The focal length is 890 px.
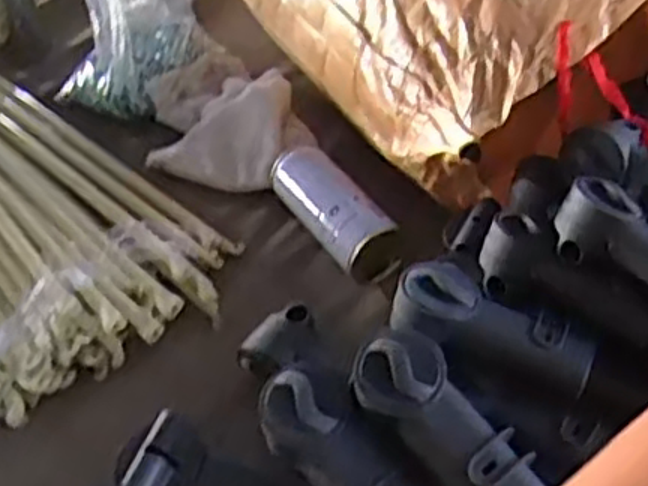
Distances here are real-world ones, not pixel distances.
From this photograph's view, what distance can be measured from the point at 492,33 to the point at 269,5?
1.304 feet

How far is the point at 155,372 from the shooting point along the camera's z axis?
81.3 cm

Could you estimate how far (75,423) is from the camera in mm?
789

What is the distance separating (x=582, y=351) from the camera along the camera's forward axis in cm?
69.2

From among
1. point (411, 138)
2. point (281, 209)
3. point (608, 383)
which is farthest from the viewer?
point (281, 209)

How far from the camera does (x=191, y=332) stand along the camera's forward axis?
33.31 inches

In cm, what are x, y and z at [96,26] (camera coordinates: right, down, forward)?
(-25.9, -25.1, 104.8)

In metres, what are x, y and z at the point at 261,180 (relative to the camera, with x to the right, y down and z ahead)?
(-0.065, -0.067, 0.966)

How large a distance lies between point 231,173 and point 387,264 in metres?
0.23

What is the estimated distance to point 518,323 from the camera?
0.71 metres

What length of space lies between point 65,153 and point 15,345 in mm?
252

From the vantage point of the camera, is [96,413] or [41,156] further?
[41,156]

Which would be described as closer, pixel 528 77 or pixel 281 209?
pixel 528 77

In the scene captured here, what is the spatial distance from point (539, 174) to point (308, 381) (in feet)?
0.92

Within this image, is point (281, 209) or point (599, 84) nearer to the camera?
point (599, 84)

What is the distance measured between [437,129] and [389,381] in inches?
9.95

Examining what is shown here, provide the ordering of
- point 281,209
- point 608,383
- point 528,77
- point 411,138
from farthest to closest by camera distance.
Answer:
point 281,209 → point 411,138 → point 528,77 → point 608,383

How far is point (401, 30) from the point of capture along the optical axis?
86.7cm

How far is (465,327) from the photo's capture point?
69.2cm

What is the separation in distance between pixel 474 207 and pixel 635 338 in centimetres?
21.4

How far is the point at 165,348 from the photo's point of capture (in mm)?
833

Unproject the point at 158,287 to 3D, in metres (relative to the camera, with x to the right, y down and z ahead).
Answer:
(-0.147, 0.038, 0.848)

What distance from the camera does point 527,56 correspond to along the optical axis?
780 millimetres
